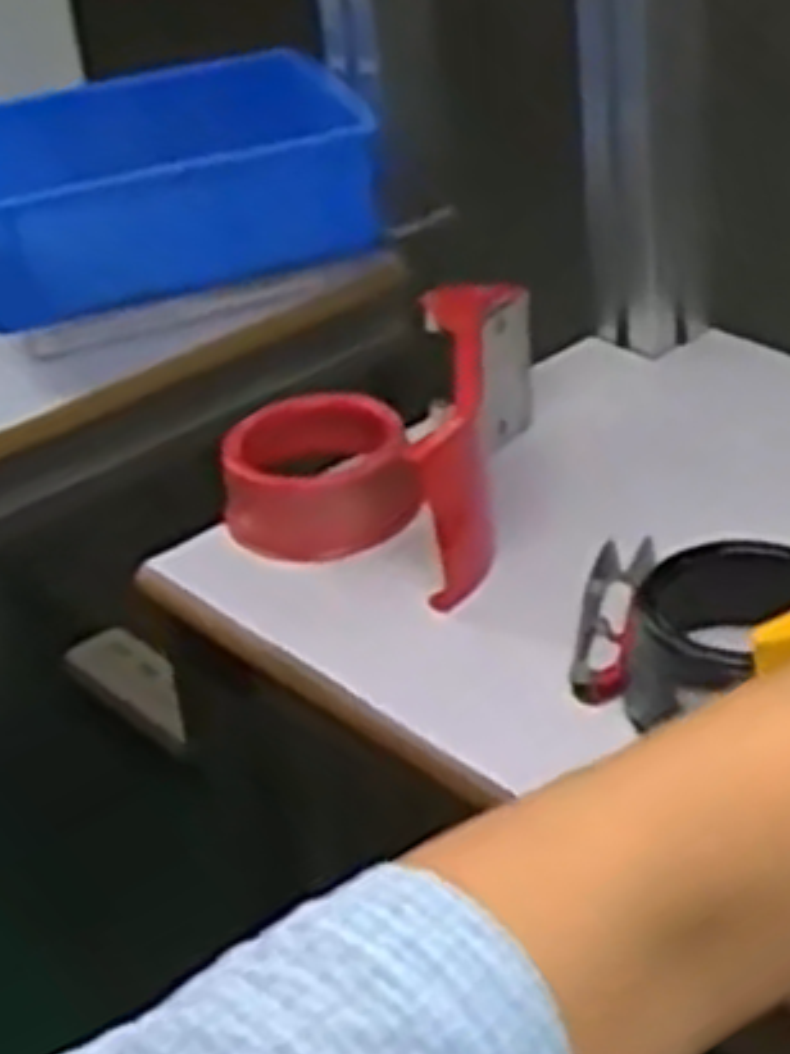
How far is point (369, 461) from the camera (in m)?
0.662
